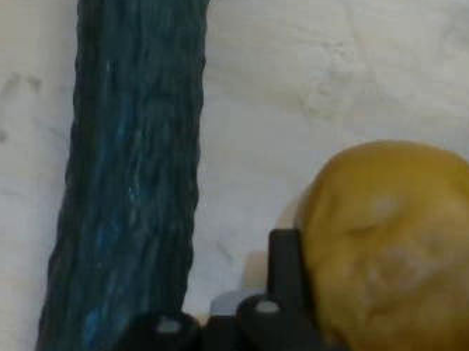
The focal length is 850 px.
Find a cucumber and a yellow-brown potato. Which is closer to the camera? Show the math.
Cucumber: pixel (136, 113), depth ≈ 21.5 cm
Yellow-brown potato: pixel (410, 261), depth ≈ 15.8 cm
Comparison: 15.8 < 21.5
Answer: yellow-brown potato
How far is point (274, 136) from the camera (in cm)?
24.2
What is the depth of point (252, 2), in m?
0.25
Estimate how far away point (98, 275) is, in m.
0.20
